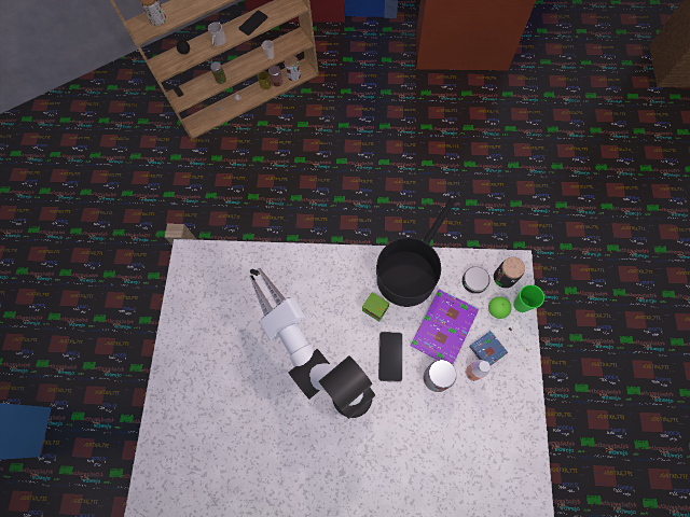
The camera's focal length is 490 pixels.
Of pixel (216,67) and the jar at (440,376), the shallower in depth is the jar at (440,376).
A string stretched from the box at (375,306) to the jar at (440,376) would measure 1.0 ft.
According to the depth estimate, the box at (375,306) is 5.0 ft from the camera.
